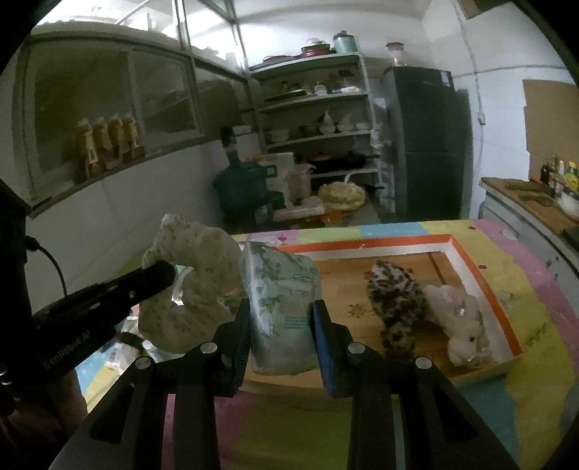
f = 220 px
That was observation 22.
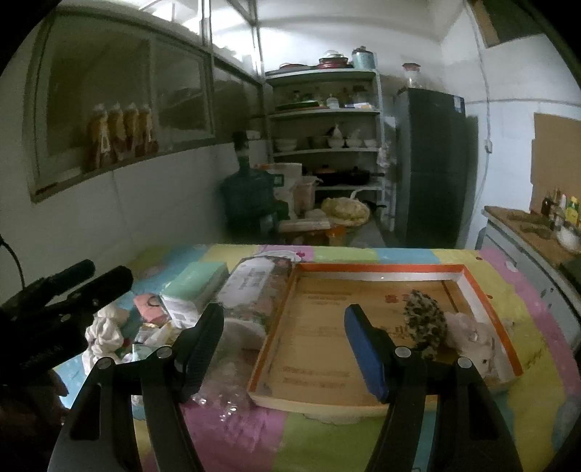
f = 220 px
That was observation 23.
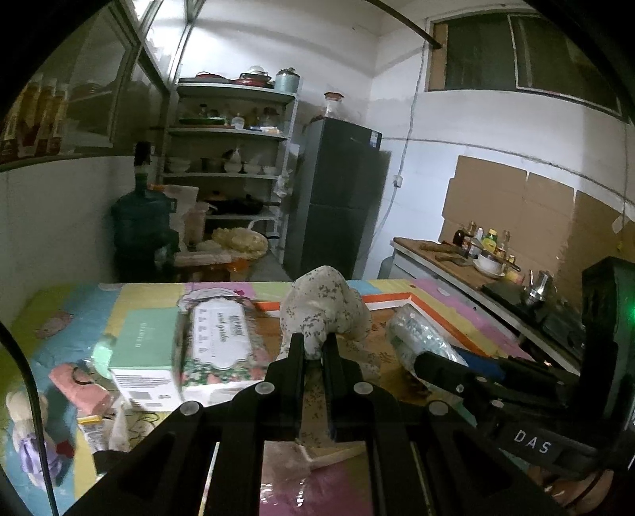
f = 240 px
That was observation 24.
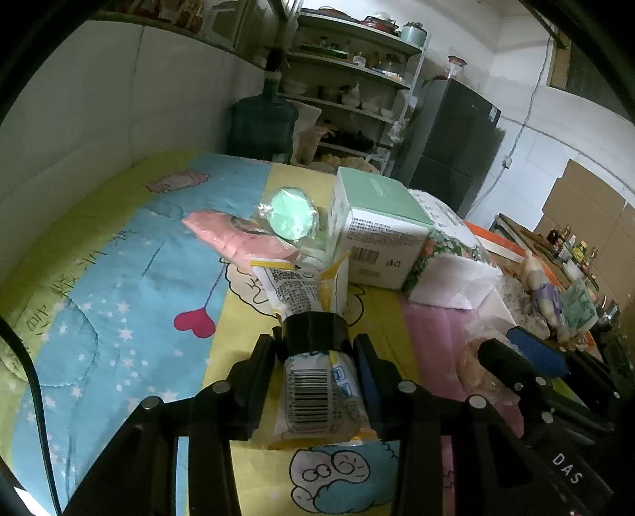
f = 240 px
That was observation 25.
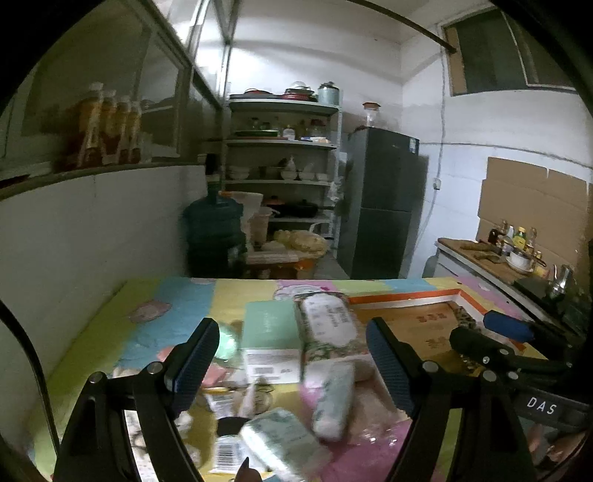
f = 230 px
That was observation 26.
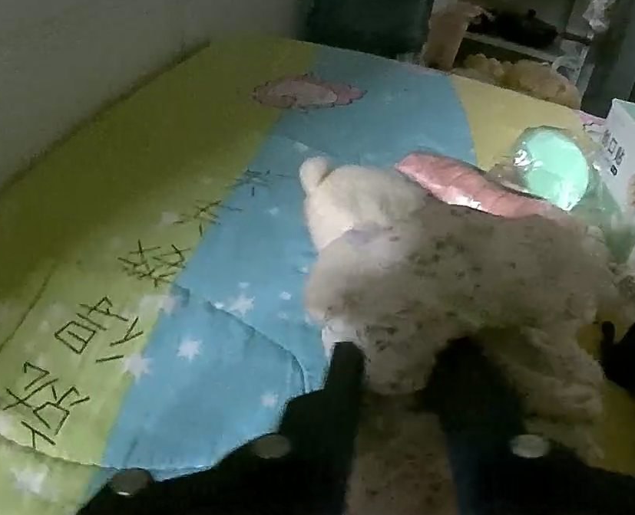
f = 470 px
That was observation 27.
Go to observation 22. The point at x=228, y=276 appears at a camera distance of 6.2 in.
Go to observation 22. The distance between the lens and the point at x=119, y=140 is 19.8 in.
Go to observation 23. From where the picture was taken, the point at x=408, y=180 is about 63.7 in away.
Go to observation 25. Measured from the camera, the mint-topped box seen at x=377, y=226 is 6.2 in away.
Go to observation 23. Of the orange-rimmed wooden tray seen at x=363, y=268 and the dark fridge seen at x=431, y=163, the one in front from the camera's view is the orange-rimmed wooden tray.
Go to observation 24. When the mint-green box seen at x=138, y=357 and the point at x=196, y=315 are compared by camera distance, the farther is the point at x=196, y=315.
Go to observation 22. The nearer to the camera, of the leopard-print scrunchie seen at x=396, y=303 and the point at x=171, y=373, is the point at x=171, y=373.
